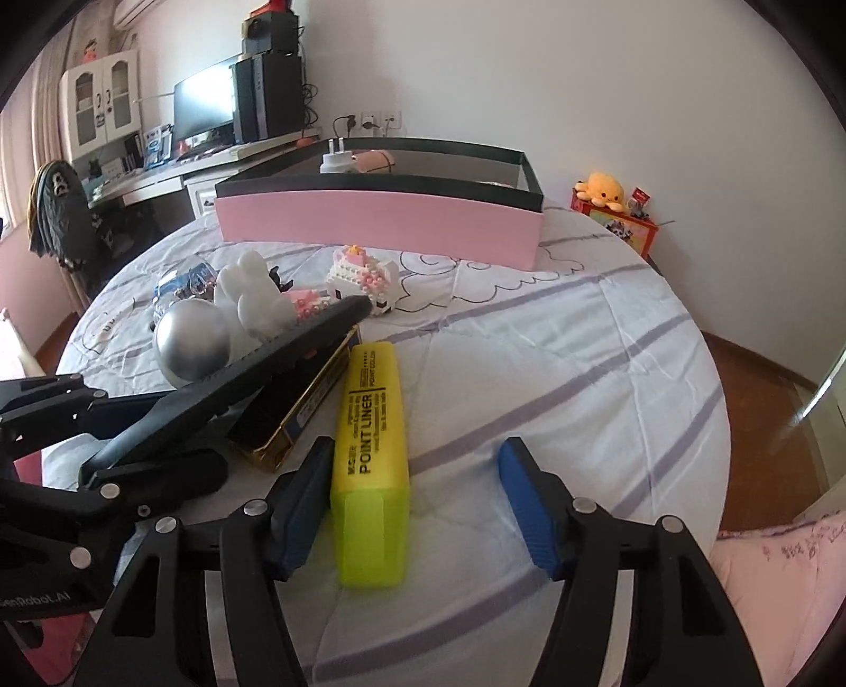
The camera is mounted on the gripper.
> Am I right that the yellow highlighter is wider than 4.9 centimetres? Yes or no?
no
> Please report the distance between the lens and the yellow highlighter. No need to be exact. Say it as you would aloud.
nine centimetres
